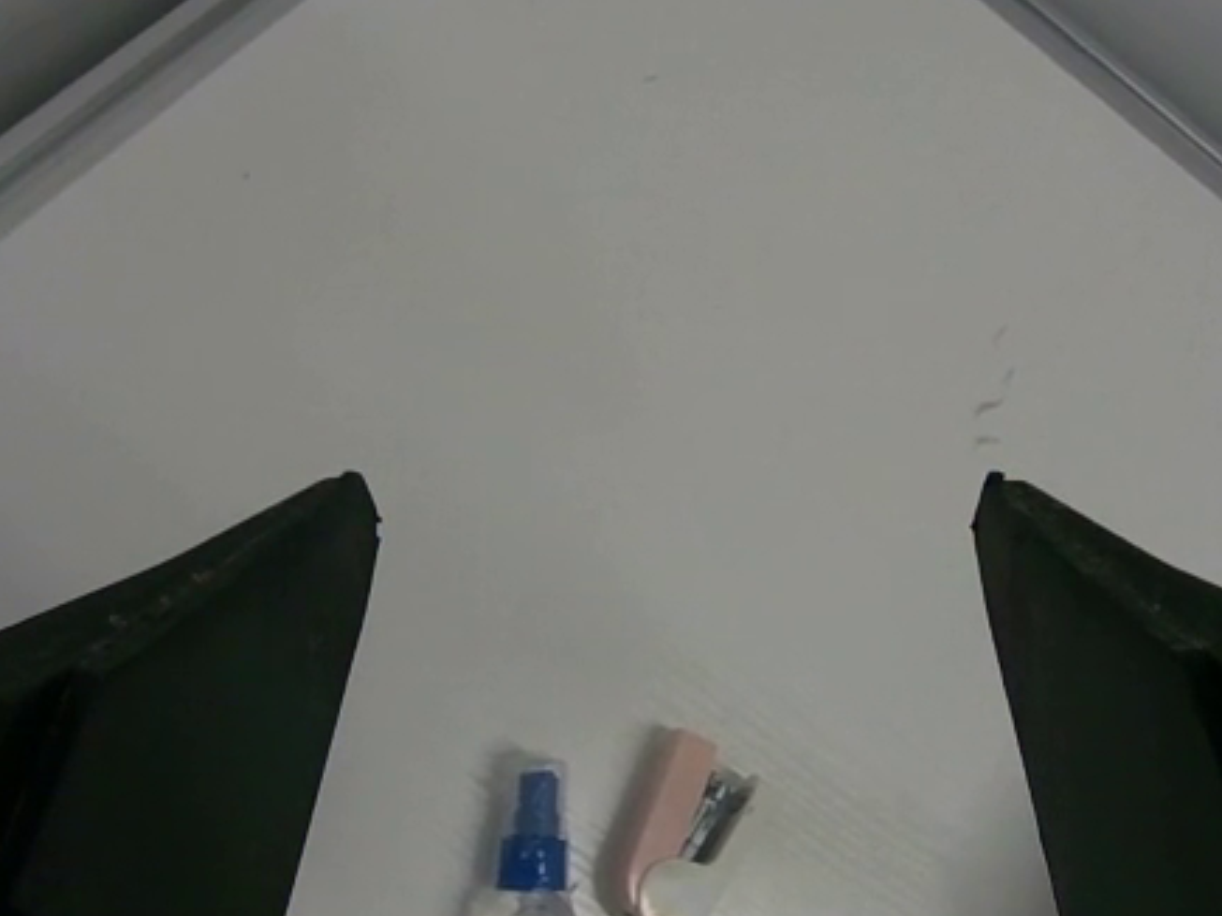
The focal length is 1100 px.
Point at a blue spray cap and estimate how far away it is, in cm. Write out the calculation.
Position in the image: (532, 852)
Edges: (532, 765), (532, 889)
Apparent span = 889 − 765 = 124 px
Real span ≈ 3.8 cm
Depth = focal length × real span ÷ apparent span = 1100 × 3.8 ÷ 124 = 33.7 cm
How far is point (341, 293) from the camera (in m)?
0.427
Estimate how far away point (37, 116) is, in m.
0.425
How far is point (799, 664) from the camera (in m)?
0.437
